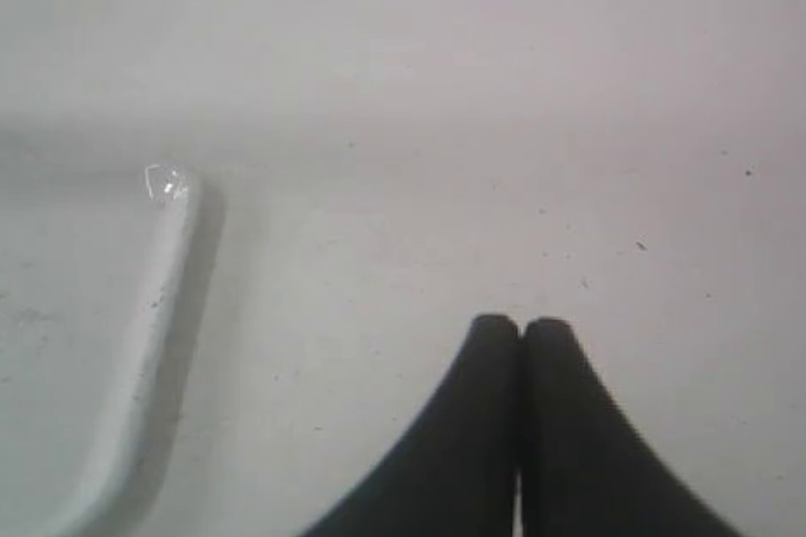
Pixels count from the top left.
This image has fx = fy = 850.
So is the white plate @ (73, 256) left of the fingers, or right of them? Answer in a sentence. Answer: To bring the tool in line with the white plate @ (73, 256), nudge it left.
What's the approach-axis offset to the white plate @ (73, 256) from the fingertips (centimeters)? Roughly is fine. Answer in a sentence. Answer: For the fingertips to be even with the white plate @ (73, 256), the arm must advance 23cm.
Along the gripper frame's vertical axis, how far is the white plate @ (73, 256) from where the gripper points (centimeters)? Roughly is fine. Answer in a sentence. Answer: The up/down move of the end effector in its own frame that lines it up with the white plate @ (73, 256) is 9cm down.
